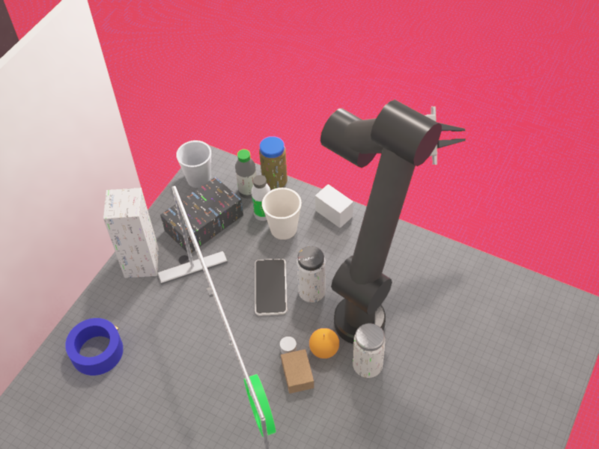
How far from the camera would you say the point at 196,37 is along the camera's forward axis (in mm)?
3481

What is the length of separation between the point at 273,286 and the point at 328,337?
20.7 cm

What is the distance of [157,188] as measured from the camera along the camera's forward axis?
9.840 feet

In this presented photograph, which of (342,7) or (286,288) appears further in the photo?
(342,7)

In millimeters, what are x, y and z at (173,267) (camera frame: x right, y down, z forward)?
(-290, 99, 1923)

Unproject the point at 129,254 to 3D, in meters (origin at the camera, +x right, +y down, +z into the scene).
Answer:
(-0.376, 0.065, 1.848)

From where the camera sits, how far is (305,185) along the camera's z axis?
6.796ft

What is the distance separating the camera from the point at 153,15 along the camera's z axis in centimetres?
357.2

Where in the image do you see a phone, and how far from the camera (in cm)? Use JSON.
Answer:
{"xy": [270, 287], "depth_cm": 188.6}

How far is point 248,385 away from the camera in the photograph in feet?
4.67

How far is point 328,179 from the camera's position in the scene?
3.00m

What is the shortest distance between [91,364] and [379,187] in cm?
71.3

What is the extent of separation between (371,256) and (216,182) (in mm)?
540

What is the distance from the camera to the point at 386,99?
3.23 metres

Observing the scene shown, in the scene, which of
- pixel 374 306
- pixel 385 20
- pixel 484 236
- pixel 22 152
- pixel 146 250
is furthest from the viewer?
pixel 385 20

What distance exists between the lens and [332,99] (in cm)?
323.9

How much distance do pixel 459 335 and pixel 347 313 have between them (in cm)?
25.2

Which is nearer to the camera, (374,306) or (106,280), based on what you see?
(374,306)
